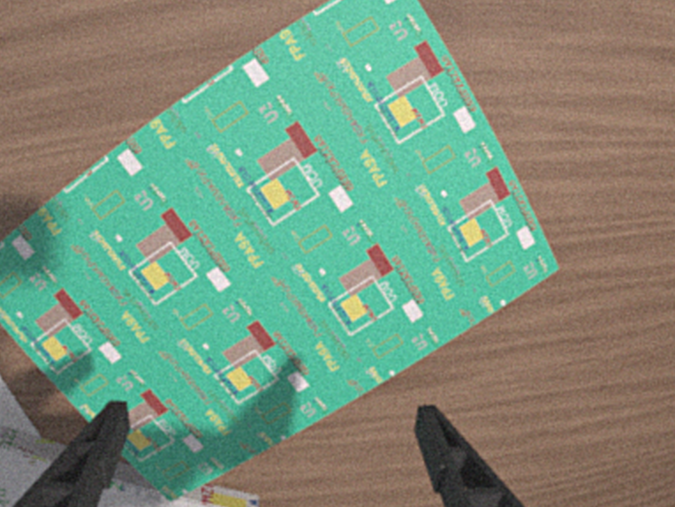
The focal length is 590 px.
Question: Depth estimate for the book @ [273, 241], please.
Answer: 25.0 cm.

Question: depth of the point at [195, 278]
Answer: 25.0 cm.

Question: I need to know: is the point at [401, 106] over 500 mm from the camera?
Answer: No.

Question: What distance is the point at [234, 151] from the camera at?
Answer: 23.5 cm.

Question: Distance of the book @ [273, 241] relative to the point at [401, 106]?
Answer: 7.9 cm.

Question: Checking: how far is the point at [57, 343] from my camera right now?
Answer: 25.0 cm.

